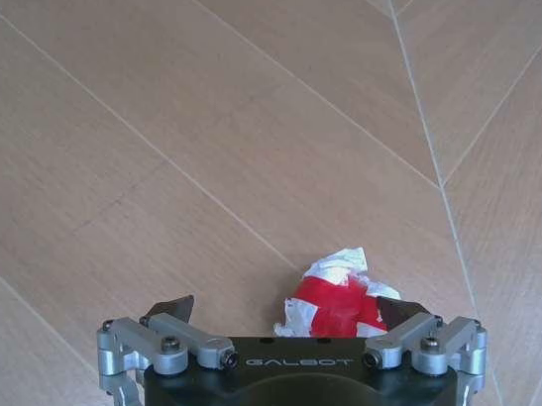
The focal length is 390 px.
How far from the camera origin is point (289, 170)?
1.060 ft

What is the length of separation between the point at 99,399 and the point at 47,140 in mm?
196

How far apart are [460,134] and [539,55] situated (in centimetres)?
16.0

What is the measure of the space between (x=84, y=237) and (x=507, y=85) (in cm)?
42.4

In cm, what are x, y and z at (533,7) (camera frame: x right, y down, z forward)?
(30.6, -22.8, 45.8)

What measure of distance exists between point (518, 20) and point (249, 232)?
405 mm

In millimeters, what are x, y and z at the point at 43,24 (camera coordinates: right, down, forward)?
(-201, -158, 340)

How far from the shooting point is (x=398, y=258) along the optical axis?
0.308m

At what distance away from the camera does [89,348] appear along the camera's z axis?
24.9 centimetres

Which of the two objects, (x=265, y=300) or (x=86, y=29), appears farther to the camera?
(x=86, y=29)

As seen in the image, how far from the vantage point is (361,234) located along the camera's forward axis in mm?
311

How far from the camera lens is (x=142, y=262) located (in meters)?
0.275

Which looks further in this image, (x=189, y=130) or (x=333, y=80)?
(x=333, y=80)

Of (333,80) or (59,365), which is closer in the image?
(59,365)

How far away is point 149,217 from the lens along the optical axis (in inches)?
11.36

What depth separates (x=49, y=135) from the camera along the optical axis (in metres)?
0.301

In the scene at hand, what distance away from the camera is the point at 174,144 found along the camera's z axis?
31.6 cm

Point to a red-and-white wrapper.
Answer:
(336, 300)
